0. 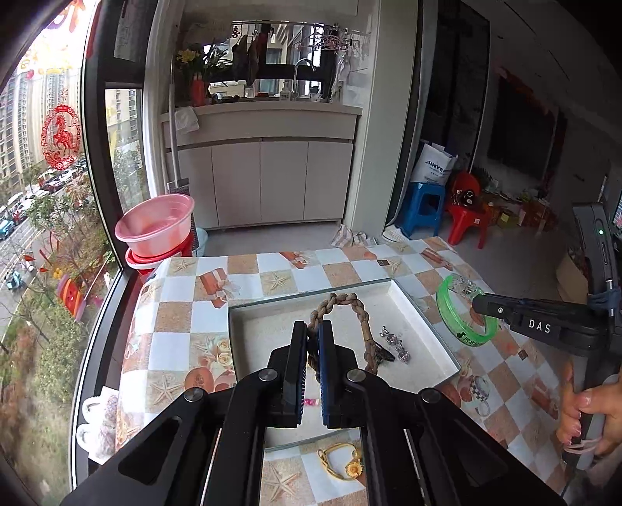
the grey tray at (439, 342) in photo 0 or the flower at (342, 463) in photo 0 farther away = the grey tray
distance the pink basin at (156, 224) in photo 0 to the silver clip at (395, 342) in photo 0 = 115.5cm
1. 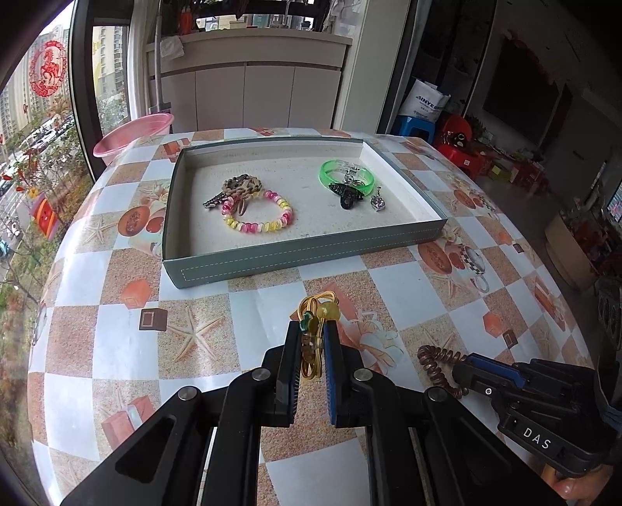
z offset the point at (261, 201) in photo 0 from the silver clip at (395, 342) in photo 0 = 113.0cm
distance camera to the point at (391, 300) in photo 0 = 41.9cm
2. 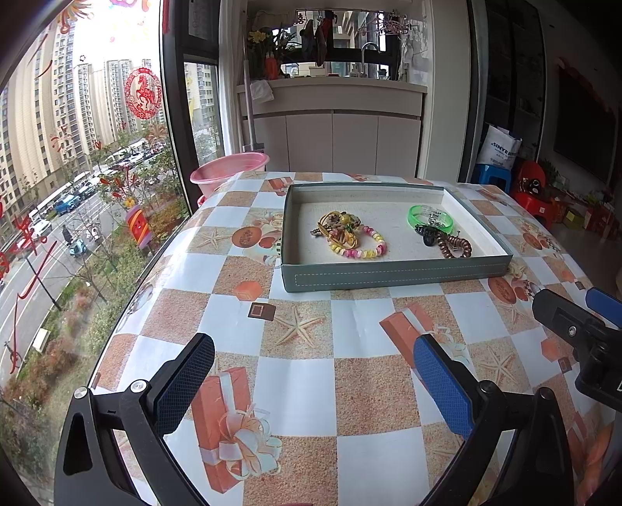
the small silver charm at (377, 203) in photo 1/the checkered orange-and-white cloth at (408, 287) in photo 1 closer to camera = the checkered orange-and-white cloth
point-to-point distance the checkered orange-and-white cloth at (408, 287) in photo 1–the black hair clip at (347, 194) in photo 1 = 12.6cm
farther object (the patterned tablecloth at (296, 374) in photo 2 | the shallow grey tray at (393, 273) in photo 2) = the shallow grey tray
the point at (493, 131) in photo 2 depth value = 108.2cm
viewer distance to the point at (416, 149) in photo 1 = 47.3cm
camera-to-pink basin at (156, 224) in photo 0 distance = 98.6cm
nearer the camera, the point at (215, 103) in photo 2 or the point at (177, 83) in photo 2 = the point at (177, 83) in photo 2
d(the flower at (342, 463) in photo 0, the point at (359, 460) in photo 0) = 2.0cm
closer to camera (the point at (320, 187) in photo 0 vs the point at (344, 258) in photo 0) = the point at (344, 258) in photo 0
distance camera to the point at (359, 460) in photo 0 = 20.2cm
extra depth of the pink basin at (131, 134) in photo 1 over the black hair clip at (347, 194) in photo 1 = 49.5cm
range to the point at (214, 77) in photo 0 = 114.9cm
